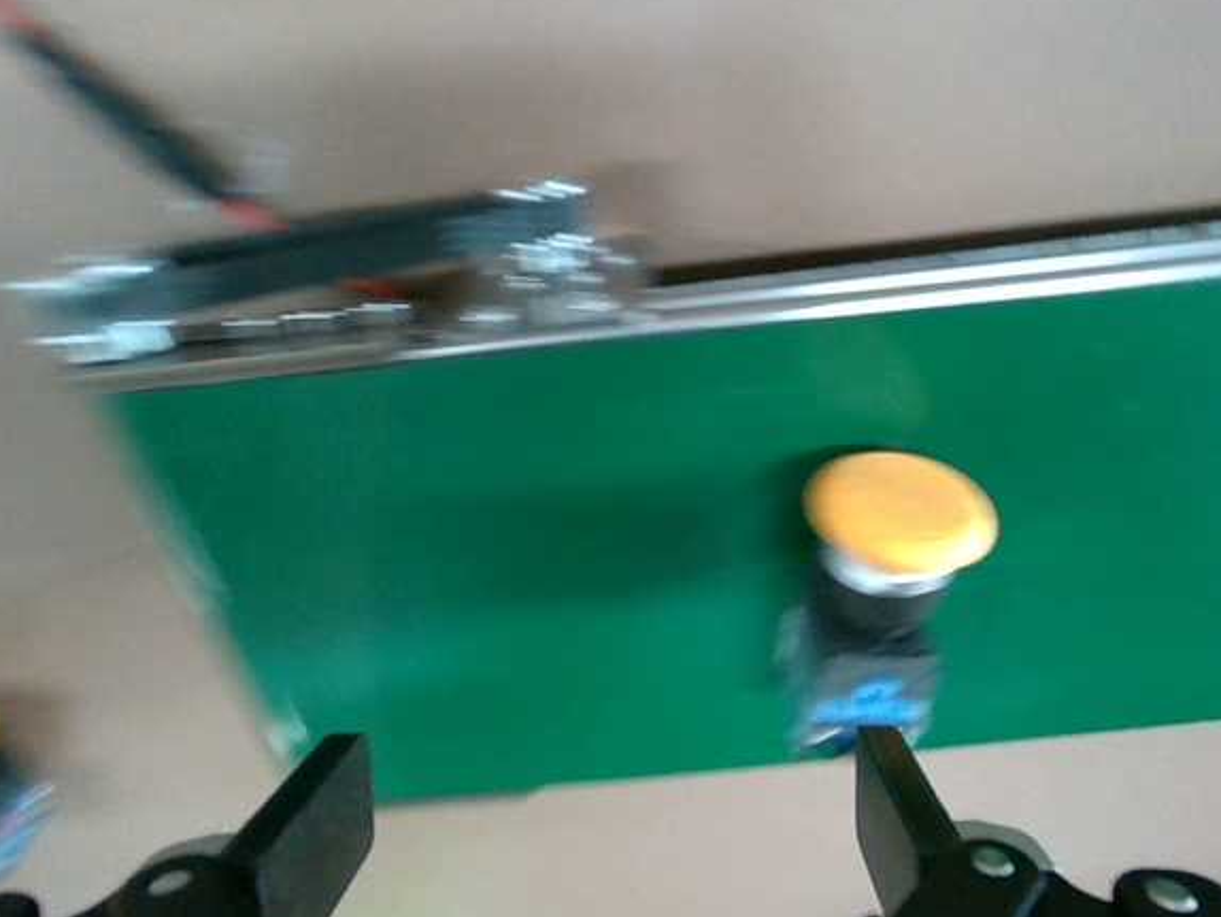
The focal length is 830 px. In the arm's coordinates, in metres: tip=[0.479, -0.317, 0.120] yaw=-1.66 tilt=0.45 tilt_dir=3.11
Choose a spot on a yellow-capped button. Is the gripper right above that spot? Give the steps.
Yellow-capped button: pixel (896, 518)
Where the gripper would land: (623, 559)
Offset right in the image: about 0.066 m
Offset up in the image: about 0.020 m
Image right, in the arm's axes = (cos(yaw), sin(yaw)) = (cos(-1.66), sin(-1.66)) = (-0.089, -0.996)
Image up, in the arm's axes = (-sin(yaw), cos(yaw)) = (0.996, -0.089)
Move = offset right * image right + offset up * image up = 0.066 * (-0.089, -0.996) + 0.020 * (0.996, -0.089) = (0.014, -0.068) m
Target = tip + move = (0.479, -0.317) + (0.014, -0.068) = (0.493, -0.385) m
Distance to move = sqrt(0.014^2 + (-0.068)^2) = 0.069 m
Lined up (within 0.02 m)? 0.069 >= 0.02, so no
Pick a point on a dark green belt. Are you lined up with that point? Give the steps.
Dark green belt: pixel (515, 558)
Where the gripper would land: (623, 559)
Offset right in the image: about -0.027 m
Offset up in the image: about 0.002 m
Image right, in the arm's axes = (cos(yaw), sin(yaw)) = (cos(-1.66), sin(-1.66)) = (-0.089, -0.996)
Image up, in the arm's axes = (-sin(yaw), cos(yaw)) = (0.996, -0.089)
Move = offset right * image right + offset up * image up = -0.027 * (-0.089, -0.996) + 0.002 * (0.996, -0.089) = (0.004, 0.027) m
Target = tip + move = (0.479, -0.317) + (0.004, 0.027) = (0.483, -0.290) m
Distance to move = sqrt(0.004^2 + 0.027^2) = 0.027 m
Lined up (within 0.02 m)? 0.027 >= 0.02, so no
